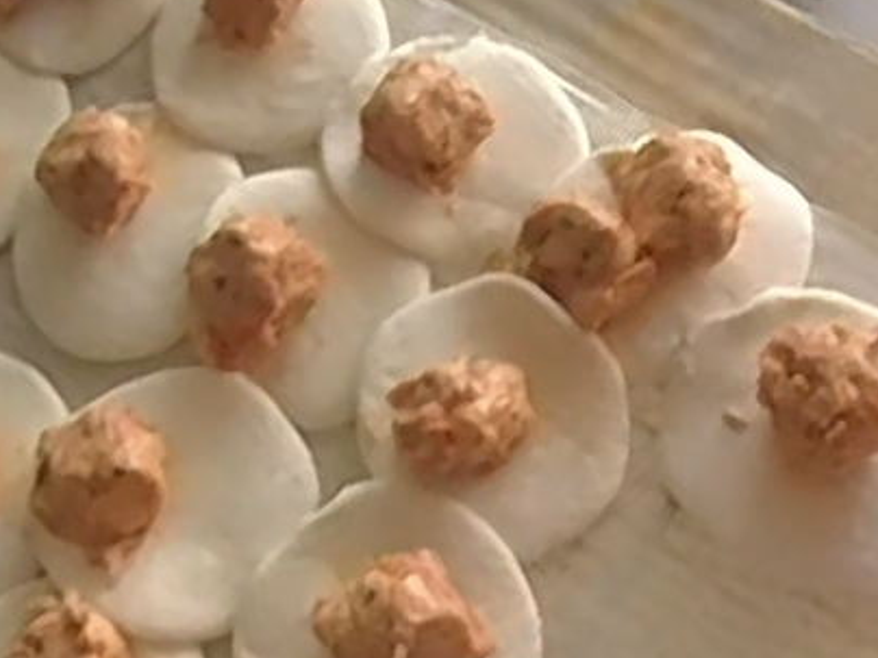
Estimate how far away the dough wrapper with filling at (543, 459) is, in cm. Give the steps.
Opposite edges: (374, 334), (623, 480)
Actual size ≈ 8.9 cm
Apparent size = √((623 - 374)² + (480 - 334)²) = 289 px
Focal length ≈ 1450 px
Depth = focal length · actual size / apparent size = 1450 · 8.9 / 289 = 44.7 cm
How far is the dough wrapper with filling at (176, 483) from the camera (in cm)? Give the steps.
Opposite edges: (29, 503), (319, 503)
Actual size ≈ 9.0 cm
Apparent size = 319 - 29 = 290 px
Depth = focal length · actual size / apparent size = 1450 · 9.0 / 290 = 45.0 cm
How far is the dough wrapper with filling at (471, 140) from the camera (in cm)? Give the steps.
Opposite edges: (524, 51), (367, 230)
Actual size ≈ 8.1 cm
Apparent size = √((524 - 367)² + (230 - 51)²) = 238 px
Depth = focal length · actual size / apparent size = 1450 · 8.1 / 238 = 49.3 cm
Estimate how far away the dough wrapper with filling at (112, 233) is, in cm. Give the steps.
Opposite edges: (156, 109), (68, 353)
Actual size ≈ 9.0 cm
Apparent size = √((156 - 68)² + (353 - 109)²) = 259 px
Depth = focal length · actual size / apparent size = 1450 · 9.0 / 259 = 50.4 cm
